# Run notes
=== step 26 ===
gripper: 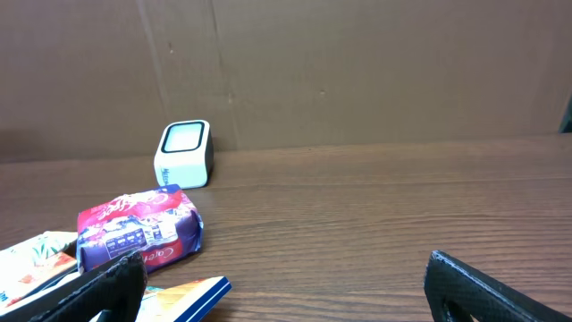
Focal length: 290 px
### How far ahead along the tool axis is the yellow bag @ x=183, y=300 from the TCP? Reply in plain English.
9.4 cm more.

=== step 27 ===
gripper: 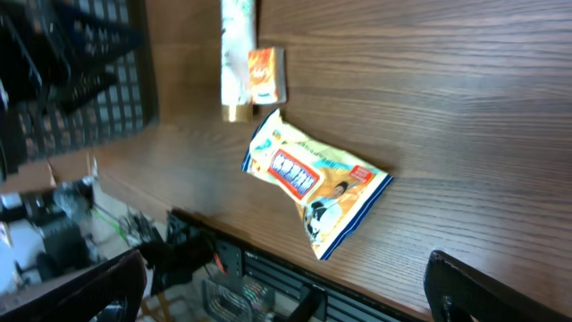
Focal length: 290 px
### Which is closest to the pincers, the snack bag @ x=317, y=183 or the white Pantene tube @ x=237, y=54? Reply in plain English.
the snack bag

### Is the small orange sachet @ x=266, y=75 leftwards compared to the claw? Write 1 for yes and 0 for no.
1

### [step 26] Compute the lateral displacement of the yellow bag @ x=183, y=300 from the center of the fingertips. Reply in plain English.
I'd say 8.2 cm to the left.

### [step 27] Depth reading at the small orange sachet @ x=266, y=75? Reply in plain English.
40.4 cm.

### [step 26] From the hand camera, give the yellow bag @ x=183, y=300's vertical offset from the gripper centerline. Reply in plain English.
Go 13.0 cm down.

